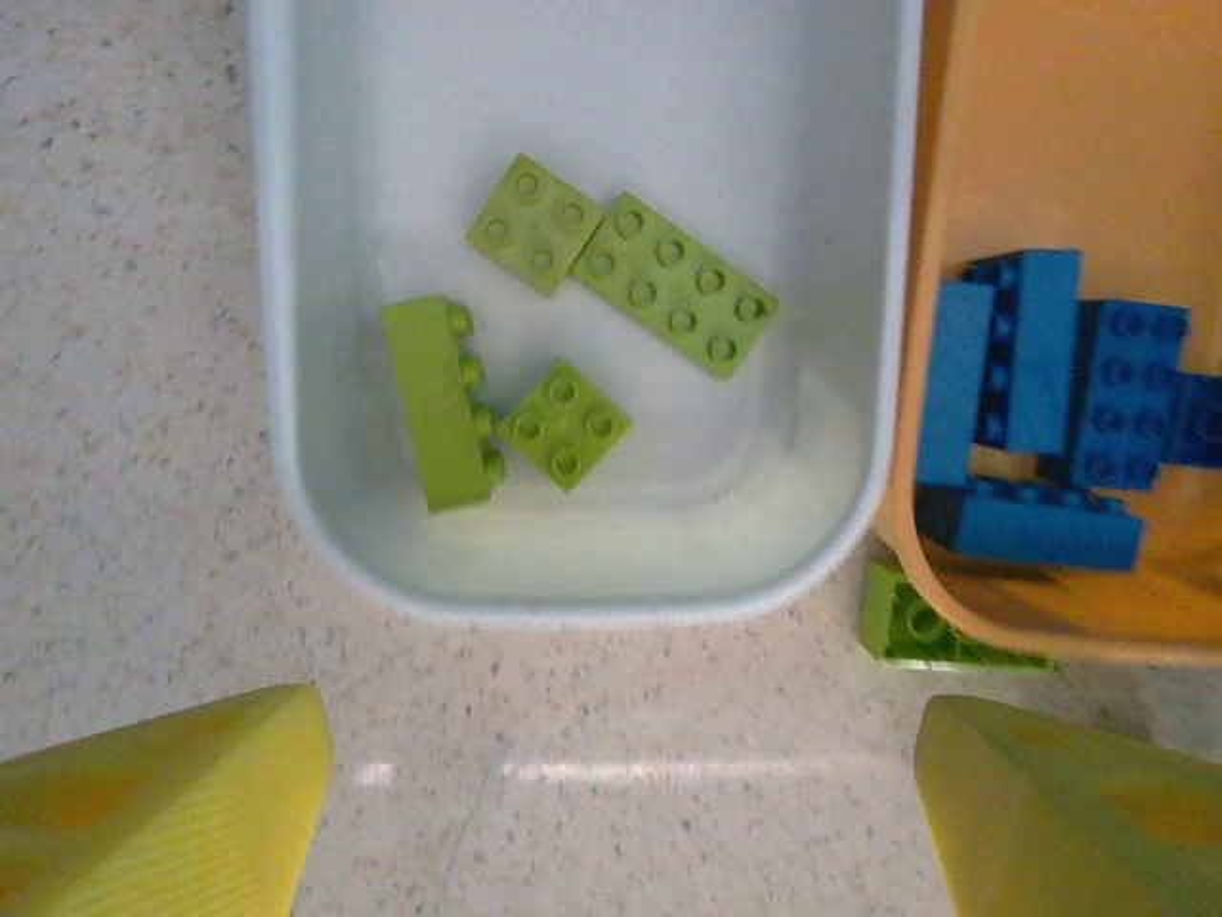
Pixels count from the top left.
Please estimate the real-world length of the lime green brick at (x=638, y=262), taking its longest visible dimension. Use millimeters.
62
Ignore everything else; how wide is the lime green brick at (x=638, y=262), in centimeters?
3.2
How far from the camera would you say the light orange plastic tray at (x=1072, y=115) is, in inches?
9.9
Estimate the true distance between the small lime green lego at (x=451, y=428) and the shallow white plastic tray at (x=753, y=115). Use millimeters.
142
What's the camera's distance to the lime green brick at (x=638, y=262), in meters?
0.240
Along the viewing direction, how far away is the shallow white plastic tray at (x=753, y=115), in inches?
9.6
